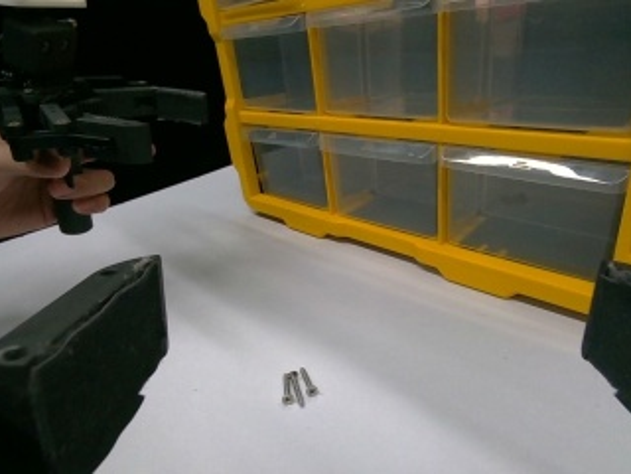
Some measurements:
* **farthest of the organiser near (464, 127) and the spot at (350, 210):** spot at (350, 210)
* **sensor-to-spot at (460, 352) distance (metres):** 0.261
* **viewer distance to the spot at (237, 313) (metres):** 0.338
* **the spot at (572, 384) z distance from camera (metres):** 0.227
